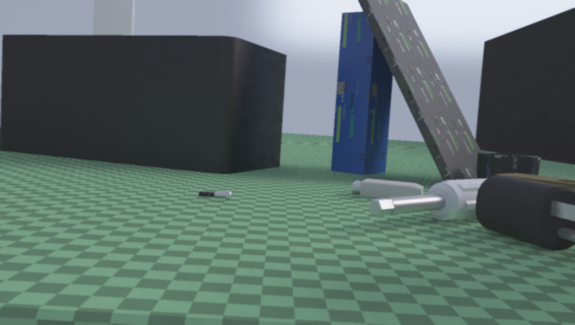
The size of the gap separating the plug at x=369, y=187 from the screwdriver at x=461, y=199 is 3.7 centimeters.
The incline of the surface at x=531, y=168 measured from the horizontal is 87°.
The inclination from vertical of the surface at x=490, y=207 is 0°.
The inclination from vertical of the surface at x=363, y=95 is 0°.
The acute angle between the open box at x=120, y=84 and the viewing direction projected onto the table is 69°.
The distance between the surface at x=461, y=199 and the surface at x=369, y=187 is 9.1 centimeters.
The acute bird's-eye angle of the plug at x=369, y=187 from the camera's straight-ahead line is 73°.
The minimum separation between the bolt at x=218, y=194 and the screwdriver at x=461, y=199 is 9.6 centimeters.
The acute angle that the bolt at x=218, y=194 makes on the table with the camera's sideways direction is 4°.
